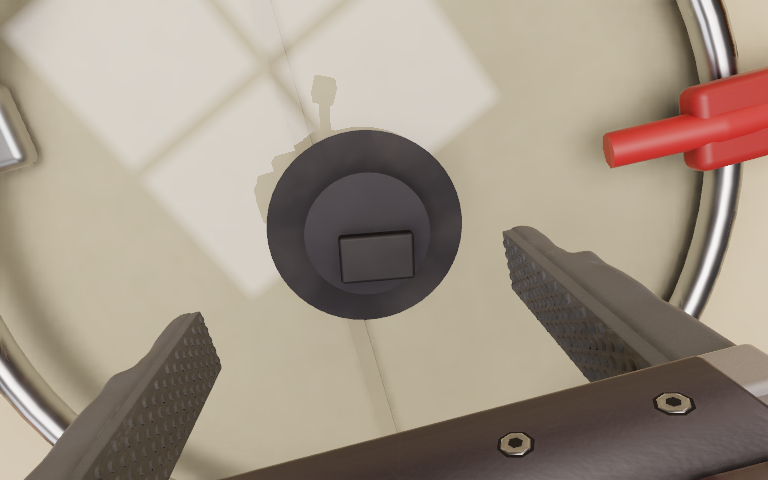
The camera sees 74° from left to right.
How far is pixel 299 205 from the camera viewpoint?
276mm

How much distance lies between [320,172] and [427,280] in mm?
88

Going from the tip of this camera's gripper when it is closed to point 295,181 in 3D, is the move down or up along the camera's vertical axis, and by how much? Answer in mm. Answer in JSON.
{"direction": "up", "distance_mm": 53}

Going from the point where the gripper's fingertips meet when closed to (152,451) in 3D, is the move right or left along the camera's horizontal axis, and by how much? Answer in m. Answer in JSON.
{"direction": "left", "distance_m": 0.050}

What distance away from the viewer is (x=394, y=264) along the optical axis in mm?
269

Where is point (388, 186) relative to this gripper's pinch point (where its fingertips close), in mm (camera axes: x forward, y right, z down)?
(82, 11, -50)

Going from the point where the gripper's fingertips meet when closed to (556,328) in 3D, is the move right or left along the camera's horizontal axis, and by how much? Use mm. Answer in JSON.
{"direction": "right", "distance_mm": 57}

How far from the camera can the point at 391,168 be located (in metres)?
0.276

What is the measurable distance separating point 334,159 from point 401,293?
87 mm

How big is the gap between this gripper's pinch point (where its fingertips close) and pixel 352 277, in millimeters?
85

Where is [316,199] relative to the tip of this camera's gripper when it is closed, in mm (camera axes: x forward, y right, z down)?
(80, -26, -43)

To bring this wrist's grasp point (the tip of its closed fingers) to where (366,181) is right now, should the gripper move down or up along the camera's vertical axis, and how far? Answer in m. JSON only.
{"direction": "up", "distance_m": 0.053}

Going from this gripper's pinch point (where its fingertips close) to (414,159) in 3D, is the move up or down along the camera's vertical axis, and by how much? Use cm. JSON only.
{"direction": "up", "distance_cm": 6.6}

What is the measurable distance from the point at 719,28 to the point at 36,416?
47.5 cm

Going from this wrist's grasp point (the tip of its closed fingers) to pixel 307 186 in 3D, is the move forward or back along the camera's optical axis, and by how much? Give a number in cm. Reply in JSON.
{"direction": "forward", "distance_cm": 9.0}

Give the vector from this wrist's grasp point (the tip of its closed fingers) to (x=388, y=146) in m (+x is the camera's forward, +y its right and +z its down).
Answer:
(0.089, 0.011, -0.072)

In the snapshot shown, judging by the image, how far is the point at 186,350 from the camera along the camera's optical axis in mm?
161

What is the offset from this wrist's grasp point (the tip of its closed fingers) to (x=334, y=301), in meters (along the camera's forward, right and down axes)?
(0.109, -0.020, 0.014)

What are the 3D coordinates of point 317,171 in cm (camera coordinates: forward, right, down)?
(27.2, -3.6, -3.7)

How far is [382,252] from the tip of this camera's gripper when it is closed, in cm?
8.4
